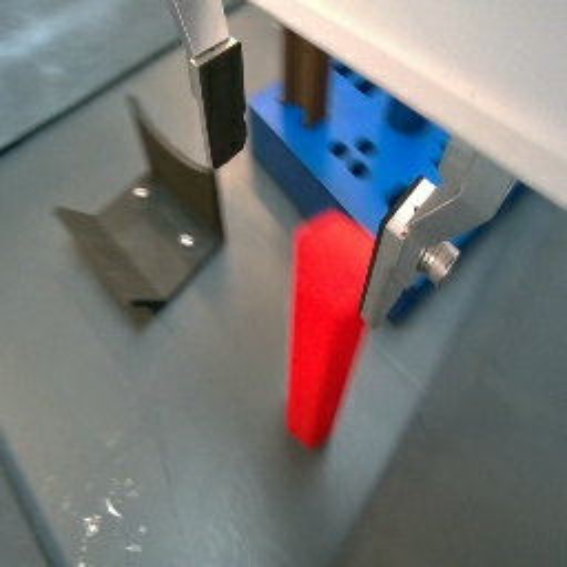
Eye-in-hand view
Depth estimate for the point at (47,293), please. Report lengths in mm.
324 mm

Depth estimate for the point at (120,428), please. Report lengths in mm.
270 mm

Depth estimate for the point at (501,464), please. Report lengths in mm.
199 mm

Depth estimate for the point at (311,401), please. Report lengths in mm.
210 mm

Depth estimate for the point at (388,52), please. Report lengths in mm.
76 mm

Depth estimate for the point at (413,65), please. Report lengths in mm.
74 mm

